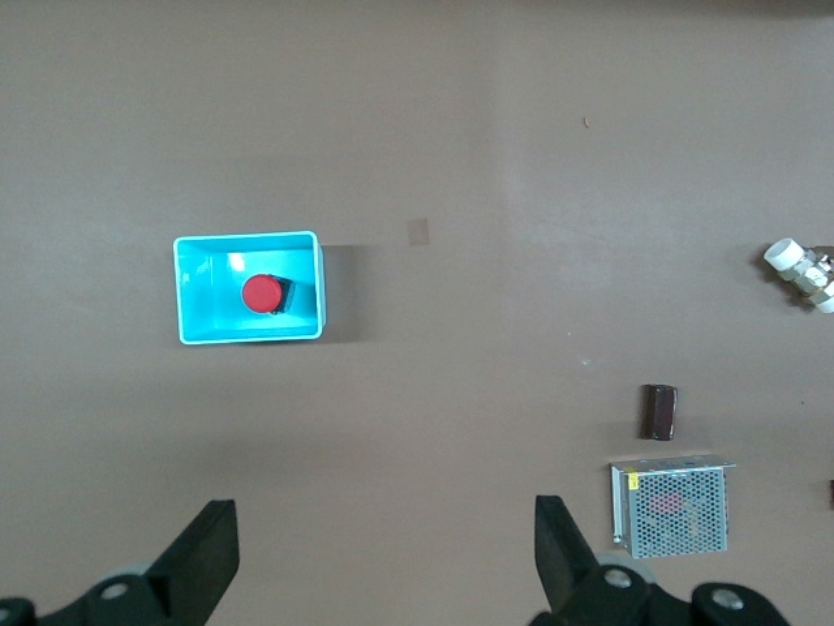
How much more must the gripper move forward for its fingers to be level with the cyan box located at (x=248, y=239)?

0.360 m

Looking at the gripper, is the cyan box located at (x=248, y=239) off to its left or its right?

left

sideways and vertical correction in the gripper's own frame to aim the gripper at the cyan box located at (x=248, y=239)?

left by 0.166 m and up by 0.112 m

